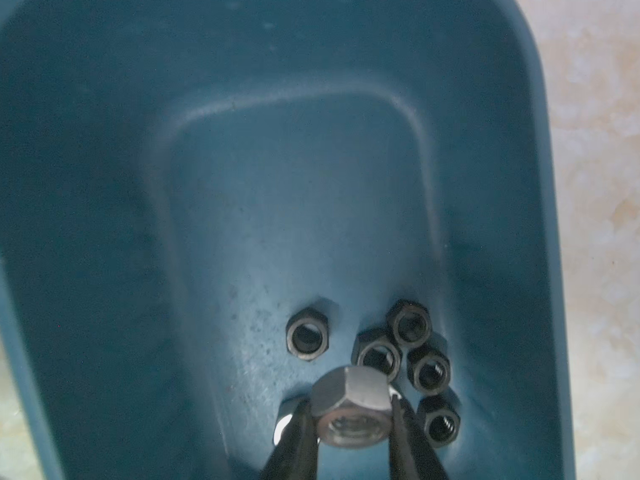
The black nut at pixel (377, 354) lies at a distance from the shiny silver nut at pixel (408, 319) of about 1 inch.
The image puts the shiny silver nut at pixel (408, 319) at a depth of 6 inches.
